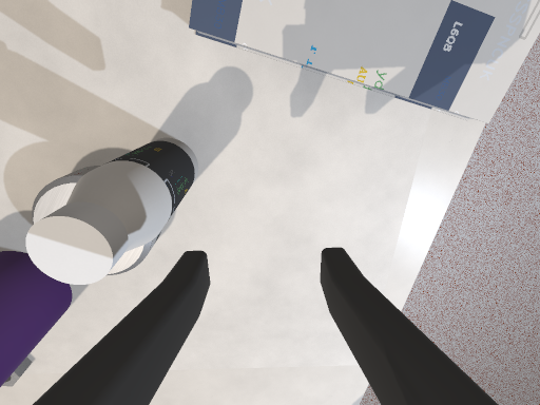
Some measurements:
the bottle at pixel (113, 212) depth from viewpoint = 108 mm.
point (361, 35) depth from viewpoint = 166 mm.
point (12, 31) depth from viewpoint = 173 mm.
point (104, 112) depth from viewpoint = 195 mm.
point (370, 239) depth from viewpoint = 251 mm.
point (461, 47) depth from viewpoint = 172 mm.
